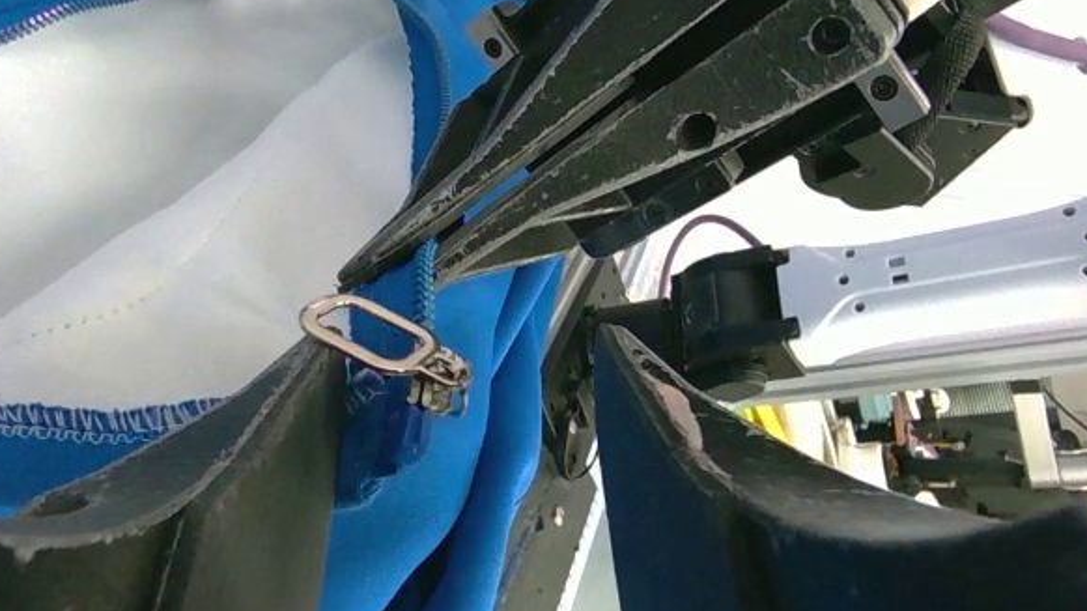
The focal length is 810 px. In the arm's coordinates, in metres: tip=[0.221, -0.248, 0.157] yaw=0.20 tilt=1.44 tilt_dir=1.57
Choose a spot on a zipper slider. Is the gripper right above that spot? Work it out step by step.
Zipper slider: at (434, 369)
Going straight down, the gripper lands at: (449, 346)
Gap right in the image ≈ -0.003 m
Gap up in the image ≈ -0.005 m
Image right, in the arm's axes = (cos(yaw), sin(yaw)) = (cos(0.20), sin(0.20)) = (0.980, 0.199)
Image up, in the arm's axes = (-sin(yaw), cos(yaw)) = (-0.199, 0.980)
Move = gap right · image right + gap up · image up = -0.003 · (0.980, 0.199) + (-0.005) · (-0.199, 0.980) = (-0.002, -0.005) m
New position = tip + move = (0.221, -0.248) + (-0.002, -0.005) = (0.219, -0.253) m
Distance to move = √((-0.002)² + (-0.005)²) = 0.005 m
Lined up (within 0.02 m)? 0.005 < 0.02, so yes
